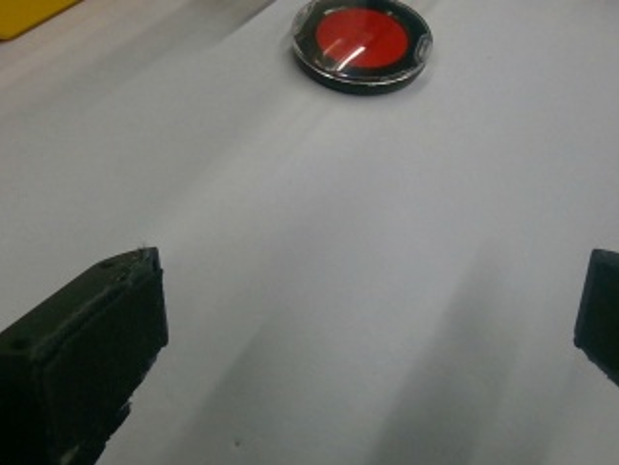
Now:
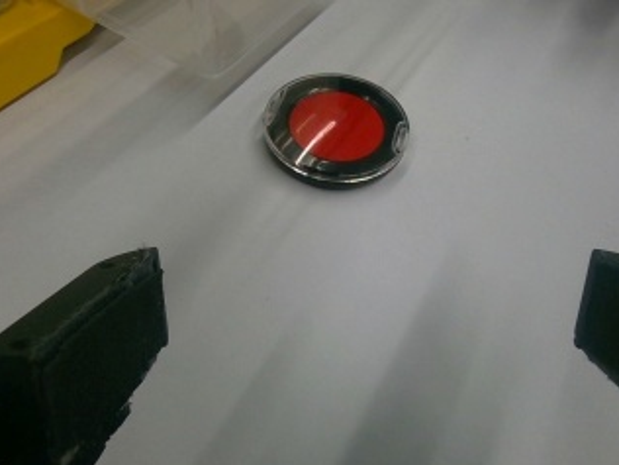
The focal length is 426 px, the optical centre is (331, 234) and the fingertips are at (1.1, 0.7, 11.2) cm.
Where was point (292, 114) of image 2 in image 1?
[319, 28]
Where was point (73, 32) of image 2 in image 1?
out of view
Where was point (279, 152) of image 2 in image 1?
[306, 58]
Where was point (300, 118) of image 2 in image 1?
[327, 32]
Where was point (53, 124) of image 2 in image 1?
[96, 33]
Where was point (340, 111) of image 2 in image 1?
[365, 25]
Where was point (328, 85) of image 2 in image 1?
[354, 2]
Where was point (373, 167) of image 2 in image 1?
[395, 72]
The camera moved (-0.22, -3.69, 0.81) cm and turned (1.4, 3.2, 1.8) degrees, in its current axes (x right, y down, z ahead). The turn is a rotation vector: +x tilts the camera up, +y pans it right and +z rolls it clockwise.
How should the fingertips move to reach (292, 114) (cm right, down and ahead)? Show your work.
Same point in image 1: (319, 28)
Lens distortion: small
With the camera's turn undone = (319, 28) rotated by (-1.4, -3.2, -1.8) degrees = (289, 41)
Disparity in y = 41 - 114 = -73 px
Pixels from centre = 41 - 234 = -193 px
Depth = (focal length * move down - pixels from centre * move ahead) / disparity = (426 * (-3.69) - (-193) * 0.81) / (-73) = (-1571.94 - (-156.33)) / (-73) = -1415.61 / (-73) = 19.4 cm
Right of the camera = (x - centre x) * depth / focal length = (292 - 331) * 19.4 / 426 = -1.8 cm
Down from the camera = (y - centre y) * depth / focal length = (114 - 234) * 19.4 / 426 = -5.5 cm
Offset = (right, down, depth) - fingertips = (-1.8, -5.5, 19.4) - (1.1, 0.7, 11.2) = (-2.9, -6.2, 8.2) cm
Between the fingers? no
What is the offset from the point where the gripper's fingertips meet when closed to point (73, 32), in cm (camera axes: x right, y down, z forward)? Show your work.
Same point in image 1: out of view, so can't triangulate
Depth by eye: about 19.0 cm
Right of the camera = (x - centre x) * depth / focal length = (73 - 331) * 19.0 / 426 = -11.5 cm
Down from the camera = (y - centre y) * depth / focal length = (32 - 234) * 19.0 / 426 = -9.0 cm
Offset = (right, down, depth) - fingertips = (-11.5, -9.0, 19.0) - (1.1, 0.7, 11.2) = (-12.6, -9.7, 7.8) cm
Between the fingers? no
